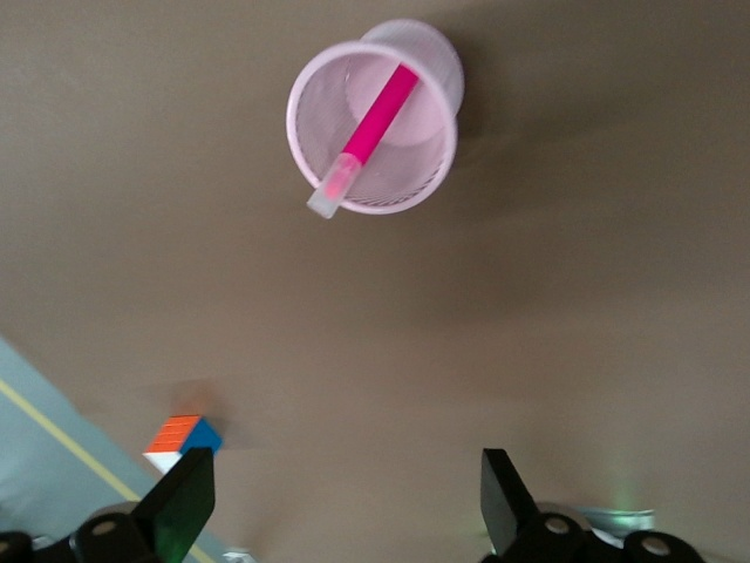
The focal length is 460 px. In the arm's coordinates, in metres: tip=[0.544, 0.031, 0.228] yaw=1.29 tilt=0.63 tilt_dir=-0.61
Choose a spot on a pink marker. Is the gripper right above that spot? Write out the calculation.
Pink marker: at (369, 130)
Where the gripper would land: (434, 177)
Error right in the image ≈ -0.031 m
Error up in the image ≈ 0.059 m
Image right, in the arm's axes = (cos(yaw), sin(yaw)) = (cos(1.29), sin(1.29)) = (0.277, 0.961)
Image up, in the arm's axes = (-sin(yaw), cos(yaw)) = (-0.961, 0.277)
Move = error right × image right + error up × image up = -0.031 × (0.277, 0.961) + 0.059 × (-0.961, 0.277) = (-0.065, -0.013) m
Goal = tip + move = (0.544, 0.031) + (-0.065, -0.013) = (0.479, 0.018) m
Length of the move = √((-0.065)² + (-0.013)²) = 0.066 m
Lined up (within 0.02 m)? 0.066 ≥ 0.02, so no
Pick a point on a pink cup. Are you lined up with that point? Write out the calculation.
Pink cup: at (293, 116)
Where the gripper would land: (434, 177)
Error right in the image ≈ -0.067 m
Error up in the image ≈ 0.072 m
Image right, in the arm's axes = (cos(yaw), sin(yaw)) = (cos(1.29), sin(1.29)) = (0.277, 0.961)
Image up, in the arm's axes = (-sin(yaw), cos(yaw)) = (-0.961, 0.277)
Move = error right × image right + error up × image up = -0.067 × (0.277, 0.961) + 0.072 × (-0.961, 0.277) = (-0.088, -0.044) m
Goal = tip + move = (0.544, 0.031) + (-0.088, -0.044) = (0.456, -0.013) m
Length of the move = √((-0.088)² + (-0.044)²) = 0.098 m
Lined up (within 0.02 m)? 0.098 ≥ 0.02, so no
